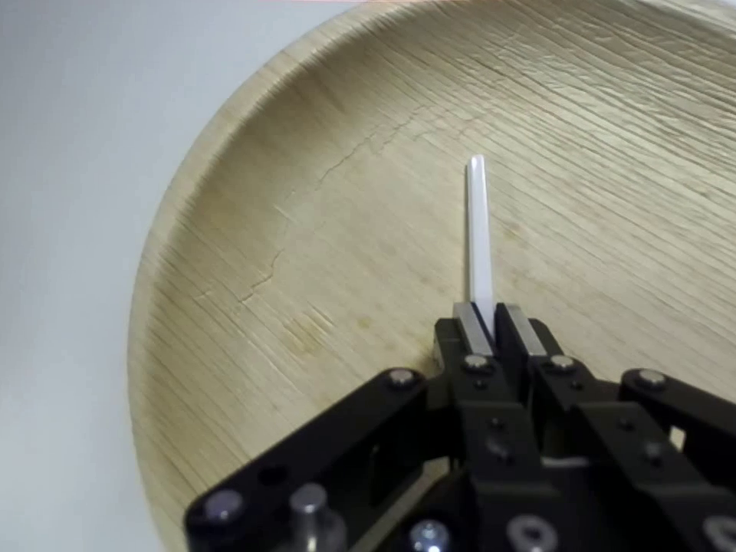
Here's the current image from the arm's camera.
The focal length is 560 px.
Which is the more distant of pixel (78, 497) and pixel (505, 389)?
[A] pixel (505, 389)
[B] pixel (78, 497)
[B]
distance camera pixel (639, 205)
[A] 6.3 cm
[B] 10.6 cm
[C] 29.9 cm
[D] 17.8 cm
[D]
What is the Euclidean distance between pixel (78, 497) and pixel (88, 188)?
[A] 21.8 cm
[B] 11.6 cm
[B]
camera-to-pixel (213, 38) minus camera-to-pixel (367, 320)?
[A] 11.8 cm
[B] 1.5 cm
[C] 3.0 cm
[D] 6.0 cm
[C]
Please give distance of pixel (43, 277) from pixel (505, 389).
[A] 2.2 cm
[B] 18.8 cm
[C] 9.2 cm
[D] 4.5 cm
[B]
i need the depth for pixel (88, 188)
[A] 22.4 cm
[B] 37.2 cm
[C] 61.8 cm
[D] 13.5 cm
[A]
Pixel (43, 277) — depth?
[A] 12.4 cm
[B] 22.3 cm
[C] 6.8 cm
[B]
